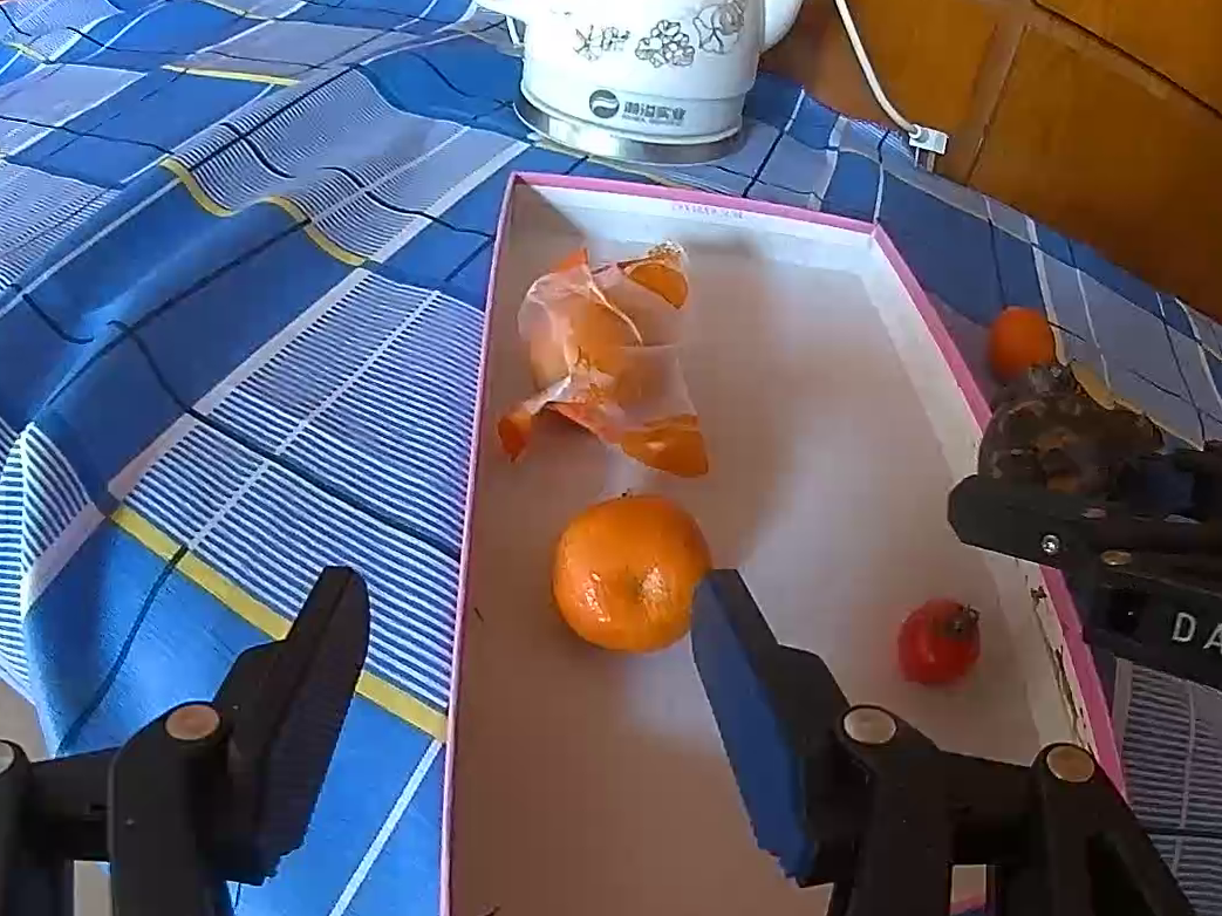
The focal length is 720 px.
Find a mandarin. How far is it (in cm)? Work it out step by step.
Pixel: (626, 573)
Edge pixels: (600, 648), (653, 496)
Size in the image = sqrt((653 - 600)**2 + (648 - 496)**2) = 161 px
Actual size ~ 4.1 cm
Depth = focal length * actual size / size in the image = 720 * 4.1 / 161 = 18.3 cm
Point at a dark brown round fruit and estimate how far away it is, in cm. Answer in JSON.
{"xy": [1062, 437], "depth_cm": 17.7}
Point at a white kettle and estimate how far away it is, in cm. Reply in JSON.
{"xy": [637, 9], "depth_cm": 35.2}
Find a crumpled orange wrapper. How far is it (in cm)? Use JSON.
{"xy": [603, 361], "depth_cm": 20.9}
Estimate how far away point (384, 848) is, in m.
0.153
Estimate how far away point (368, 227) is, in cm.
33.2
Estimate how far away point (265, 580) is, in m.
0.195
